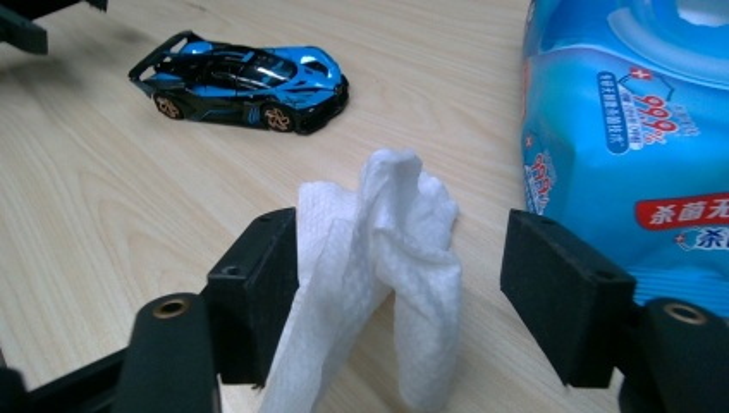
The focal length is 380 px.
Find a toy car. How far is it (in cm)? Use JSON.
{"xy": [277, 88], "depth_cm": 23.9}
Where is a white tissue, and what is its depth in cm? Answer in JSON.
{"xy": [373, 231], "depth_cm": 11.4}
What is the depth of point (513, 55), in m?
0.270
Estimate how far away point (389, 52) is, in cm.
29.5
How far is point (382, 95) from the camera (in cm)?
25.8
